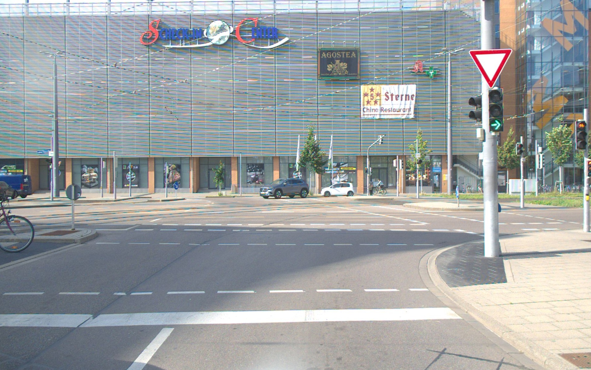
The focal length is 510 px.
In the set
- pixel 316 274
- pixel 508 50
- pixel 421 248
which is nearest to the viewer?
pixel 316 274

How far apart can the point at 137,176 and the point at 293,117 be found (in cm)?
2142

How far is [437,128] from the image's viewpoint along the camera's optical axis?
64.2 m

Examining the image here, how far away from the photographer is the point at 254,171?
65.6 metres

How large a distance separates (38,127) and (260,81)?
29102 mm

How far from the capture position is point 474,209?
24.3 meters

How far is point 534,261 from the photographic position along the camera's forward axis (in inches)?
360

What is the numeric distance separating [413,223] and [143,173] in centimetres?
5382

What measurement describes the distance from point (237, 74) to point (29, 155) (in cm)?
2869

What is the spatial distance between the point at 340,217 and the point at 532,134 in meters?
59.3

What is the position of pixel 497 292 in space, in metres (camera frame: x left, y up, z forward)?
(-2.72, -1.38, 6.88)

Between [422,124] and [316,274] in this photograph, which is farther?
[422,124]

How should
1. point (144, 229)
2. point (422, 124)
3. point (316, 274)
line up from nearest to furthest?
point (316, 274)
point (144, 229)
point (422, 124)

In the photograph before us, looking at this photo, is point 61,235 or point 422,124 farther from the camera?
point 422,124

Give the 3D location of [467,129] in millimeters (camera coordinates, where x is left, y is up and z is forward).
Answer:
(-22273, 6889, 66120)

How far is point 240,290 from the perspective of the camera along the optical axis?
7118mm

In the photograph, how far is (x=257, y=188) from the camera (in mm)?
65568

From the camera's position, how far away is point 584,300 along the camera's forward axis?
6270 mm

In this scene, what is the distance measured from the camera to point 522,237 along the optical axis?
43.6 feet

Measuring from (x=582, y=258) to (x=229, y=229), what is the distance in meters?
9.37

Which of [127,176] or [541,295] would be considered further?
[127,176]

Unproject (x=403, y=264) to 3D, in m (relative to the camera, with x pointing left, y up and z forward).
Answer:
(-2.01, -1.42, 9.54)

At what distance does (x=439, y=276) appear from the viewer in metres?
8.21
